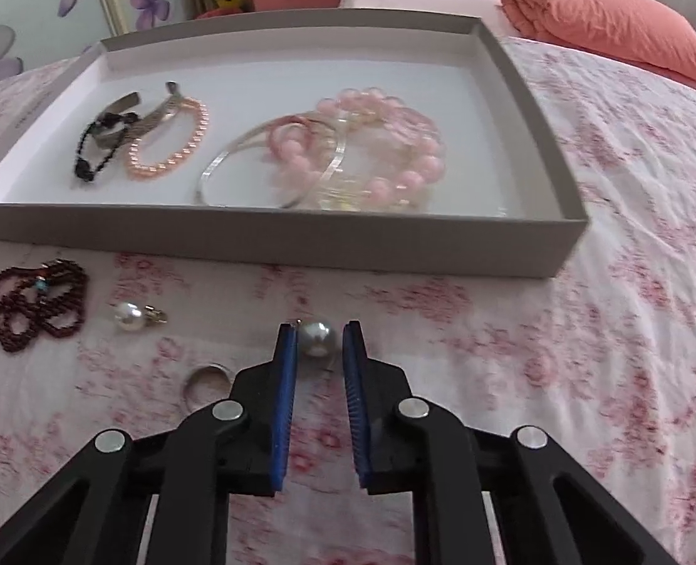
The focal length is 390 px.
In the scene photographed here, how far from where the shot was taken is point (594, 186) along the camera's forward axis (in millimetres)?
170

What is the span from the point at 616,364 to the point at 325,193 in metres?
0.14

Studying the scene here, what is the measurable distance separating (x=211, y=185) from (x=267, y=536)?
0.495 feet

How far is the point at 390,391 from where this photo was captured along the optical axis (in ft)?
0.28

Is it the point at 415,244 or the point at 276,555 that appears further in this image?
the point at 415,244

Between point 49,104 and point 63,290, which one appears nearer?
point 63,290

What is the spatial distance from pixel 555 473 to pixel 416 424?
0.096 ft

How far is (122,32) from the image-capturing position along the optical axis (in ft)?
3.64

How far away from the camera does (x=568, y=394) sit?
0.12 m

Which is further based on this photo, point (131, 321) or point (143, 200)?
point (143, 200)

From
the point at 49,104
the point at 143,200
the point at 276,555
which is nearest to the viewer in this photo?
the point at 276,555

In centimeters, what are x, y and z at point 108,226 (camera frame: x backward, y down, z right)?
(-13.1, -2.0, -9.5)

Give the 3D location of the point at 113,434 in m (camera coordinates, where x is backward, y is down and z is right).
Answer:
(-0.062, 0.032, -0.045)

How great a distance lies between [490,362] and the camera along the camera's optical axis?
0.12 metres

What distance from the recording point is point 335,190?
0.491 feet

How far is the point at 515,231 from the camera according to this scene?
117 mm

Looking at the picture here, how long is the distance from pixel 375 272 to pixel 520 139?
0.345 ft

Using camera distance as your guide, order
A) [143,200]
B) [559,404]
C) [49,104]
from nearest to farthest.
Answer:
[559,404], [143,200], [49,104]

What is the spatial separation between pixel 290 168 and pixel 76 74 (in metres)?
0.23

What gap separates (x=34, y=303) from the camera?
0.13 m

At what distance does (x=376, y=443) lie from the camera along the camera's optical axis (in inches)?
2.78

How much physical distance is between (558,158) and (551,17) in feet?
3.19

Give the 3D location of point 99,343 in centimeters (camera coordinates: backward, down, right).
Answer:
(-12.9, 2.7, -9.6)
